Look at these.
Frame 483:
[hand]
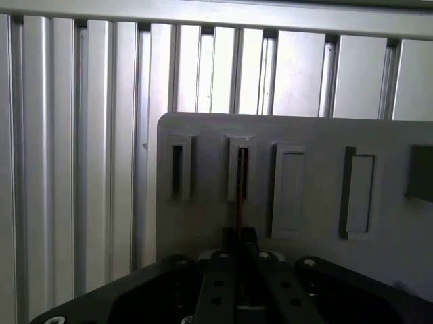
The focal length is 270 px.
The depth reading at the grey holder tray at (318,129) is 164 mm.
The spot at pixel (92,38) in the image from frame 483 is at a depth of 166 mm.
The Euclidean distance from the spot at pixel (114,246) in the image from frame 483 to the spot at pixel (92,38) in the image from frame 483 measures 136 mm.
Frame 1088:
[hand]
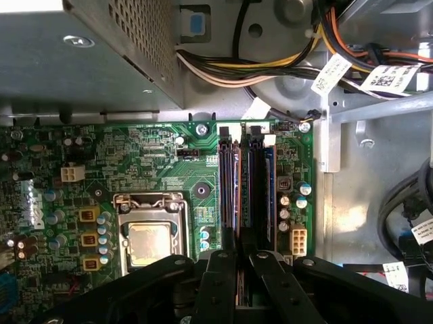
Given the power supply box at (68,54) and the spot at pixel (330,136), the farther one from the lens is the spot at pixel (330,136).
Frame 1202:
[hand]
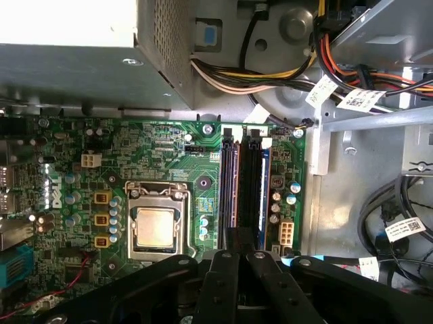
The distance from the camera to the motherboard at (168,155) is 216 mm.
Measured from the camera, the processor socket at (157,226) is 216 mm away.
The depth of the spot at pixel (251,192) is 202 mm.
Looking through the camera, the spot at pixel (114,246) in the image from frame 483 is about 181 mm away.
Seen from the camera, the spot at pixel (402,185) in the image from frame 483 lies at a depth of 168 mm.
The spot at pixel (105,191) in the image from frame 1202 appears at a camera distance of 215 mm.
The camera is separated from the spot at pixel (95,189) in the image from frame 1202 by 219 mm.
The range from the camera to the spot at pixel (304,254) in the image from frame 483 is 173 mm.
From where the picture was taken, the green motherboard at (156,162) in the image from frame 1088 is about 191 mm away.
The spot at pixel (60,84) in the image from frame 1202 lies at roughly 127 mm from the camera.
